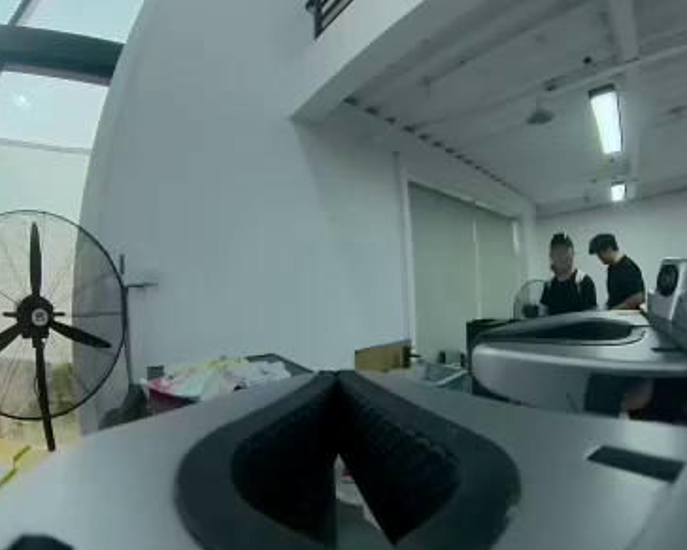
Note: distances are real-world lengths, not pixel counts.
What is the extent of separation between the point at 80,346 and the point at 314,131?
1.896 m

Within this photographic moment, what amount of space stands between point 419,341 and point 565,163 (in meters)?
2.803

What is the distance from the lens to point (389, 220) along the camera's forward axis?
92.20 inches

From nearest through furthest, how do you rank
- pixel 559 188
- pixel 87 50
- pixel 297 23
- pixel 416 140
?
1. pixel 87 50
2. pixel 297 23
3. pixel 416 140
4. pixel 559 188

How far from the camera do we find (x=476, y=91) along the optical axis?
5.843 feet

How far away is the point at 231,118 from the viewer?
57.67 inches

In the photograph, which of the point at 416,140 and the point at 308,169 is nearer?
the point at 308,169

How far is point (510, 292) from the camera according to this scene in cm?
439.9

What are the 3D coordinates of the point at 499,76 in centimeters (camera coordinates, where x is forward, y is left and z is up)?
(157.4, -111.3, 134.1)

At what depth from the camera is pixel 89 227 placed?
3.350 feet

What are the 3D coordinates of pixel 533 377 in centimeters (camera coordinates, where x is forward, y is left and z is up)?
(12.1, -8.9, -5.0)

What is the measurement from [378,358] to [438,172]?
203.2 centimetres

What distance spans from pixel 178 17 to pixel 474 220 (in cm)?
388.8

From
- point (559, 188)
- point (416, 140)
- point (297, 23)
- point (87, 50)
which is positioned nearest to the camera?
point (87, 50)

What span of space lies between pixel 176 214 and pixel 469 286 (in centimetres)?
327.9

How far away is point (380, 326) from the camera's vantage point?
7.234ft

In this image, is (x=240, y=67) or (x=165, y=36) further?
(x=240, y=67)

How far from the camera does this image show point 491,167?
10.540 feet

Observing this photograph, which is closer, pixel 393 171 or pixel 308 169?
pixel 308 169

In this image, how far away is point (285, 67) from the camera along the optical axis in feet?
5.578

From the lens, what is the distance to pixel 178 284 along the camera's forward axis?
51.18 inches

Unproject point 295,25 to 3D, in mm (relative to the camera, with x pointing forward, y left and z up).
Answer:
(1755, 365, 1985)

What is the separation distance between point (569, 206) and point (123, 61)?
247.14 inches
